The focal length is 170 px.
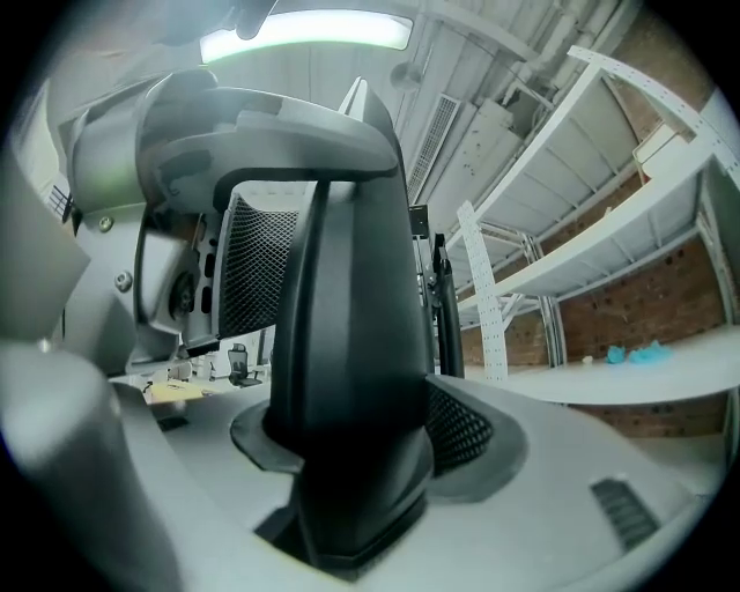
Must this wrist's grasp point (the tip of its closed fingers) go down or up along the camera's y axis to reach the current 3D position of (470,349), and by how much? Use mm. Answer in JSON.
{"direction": "down", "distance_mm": 575}

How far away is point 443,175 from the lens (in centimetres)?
127.6

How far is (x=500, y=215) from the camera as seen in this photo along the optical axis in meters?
0.780

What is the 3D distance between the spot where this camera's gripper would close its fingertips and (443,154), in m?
1.649

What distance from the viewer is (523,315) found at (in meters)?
1.068

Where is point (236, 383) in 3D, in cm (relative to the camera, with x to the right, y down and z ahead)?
(-253.3, 170.5, 246.8)

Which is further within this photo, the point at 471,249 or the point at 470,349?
the point at 470,349

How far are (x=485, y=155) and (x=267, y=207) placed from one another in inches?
87.88

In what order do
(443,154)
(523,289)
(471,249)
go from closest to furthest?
(523,289), (471,249), (443,154)

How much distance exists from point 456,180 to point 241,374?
4459 millimetres

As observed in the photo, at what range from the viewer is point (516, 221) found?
80.9 centimetres

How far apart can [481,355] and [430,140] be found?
6.363ft

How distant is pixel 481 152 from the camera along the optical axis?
0.997 metres

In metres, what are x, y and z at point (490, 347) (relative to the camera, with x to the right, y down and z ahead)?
(0.521, 0.255, 0.672)

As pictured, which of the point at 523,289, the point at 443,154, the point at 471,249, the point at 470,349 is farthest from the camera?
the point at 470,349

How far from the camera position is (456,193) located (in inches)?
56.31

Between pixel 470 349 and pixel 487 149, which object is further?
pixel 470 349

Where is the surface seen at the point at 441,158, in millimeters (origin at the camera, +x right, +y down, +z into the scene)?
(552, -1091, 1182)

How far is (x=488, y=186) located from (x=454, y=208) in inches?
15.87

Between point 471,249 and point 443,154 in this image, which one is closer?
point 471,249

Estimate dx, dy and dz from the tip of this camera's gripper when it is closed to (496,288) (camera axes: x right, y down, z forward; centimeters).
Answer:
(55.1, -6.3, 57.3)

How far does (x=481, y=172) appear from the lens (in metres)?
1.174

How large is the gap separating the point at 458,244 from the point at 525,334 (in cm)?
85.5

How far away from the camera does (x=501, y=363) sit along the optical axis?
0.607 m

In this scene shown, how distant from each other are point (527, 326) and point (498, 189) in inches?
39.37

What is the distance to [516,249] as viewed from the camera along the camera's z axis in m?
1.065
